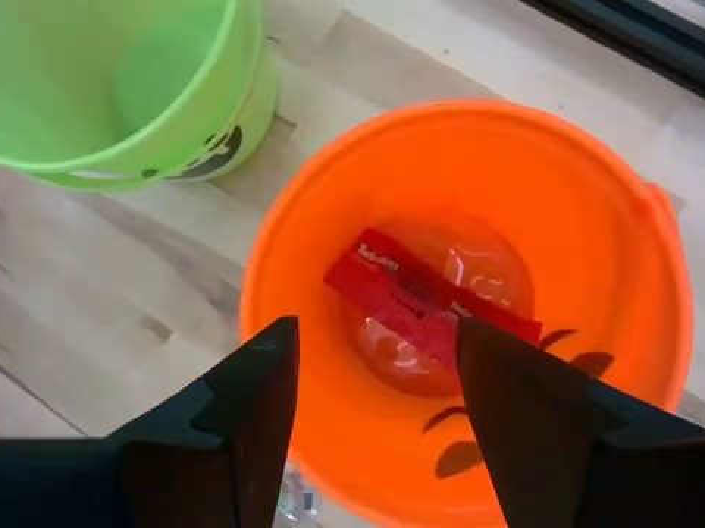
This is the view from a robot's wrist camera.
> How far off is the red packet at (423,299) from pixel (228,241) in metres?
0.122m
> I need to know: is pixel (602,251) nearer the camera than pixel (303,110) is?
Yes
